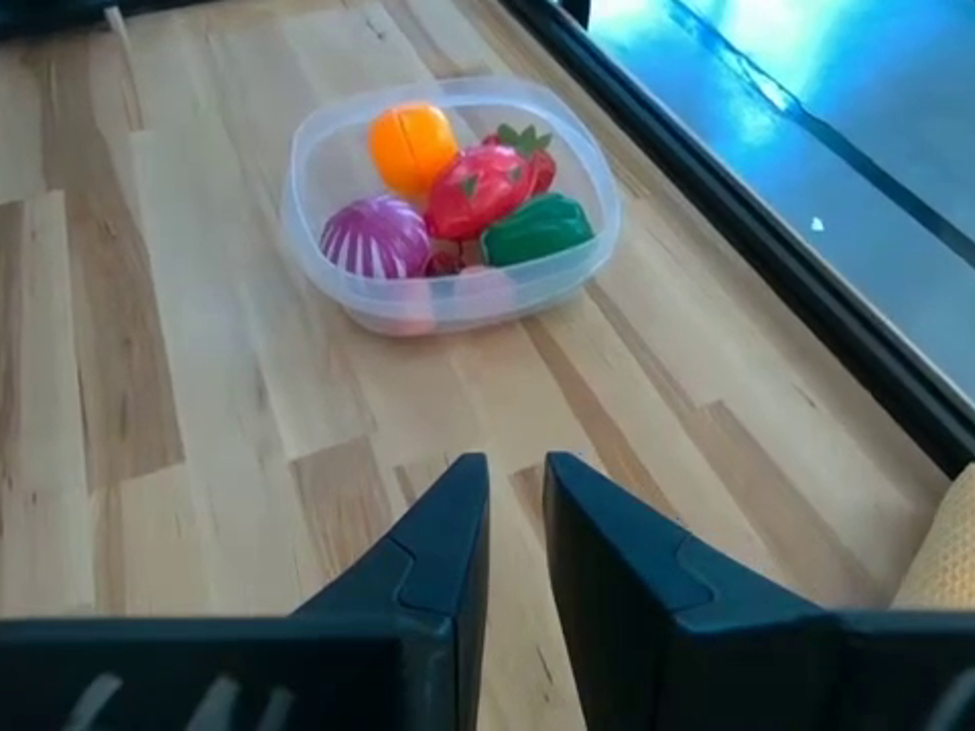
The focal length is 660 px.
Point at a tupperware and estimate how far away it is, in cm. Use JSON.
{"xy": [470, 301], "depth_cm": 32.4}
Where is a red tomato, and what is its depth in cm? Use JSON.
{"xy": [482, 183], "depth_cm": 35.3}
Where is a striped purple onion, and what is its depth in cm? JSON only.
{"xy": [374, 232], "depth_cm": 34.2}
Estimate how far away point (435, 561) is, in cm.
6.9
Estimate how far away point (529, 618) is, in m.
0.263
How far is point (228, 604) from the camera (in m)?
0.267
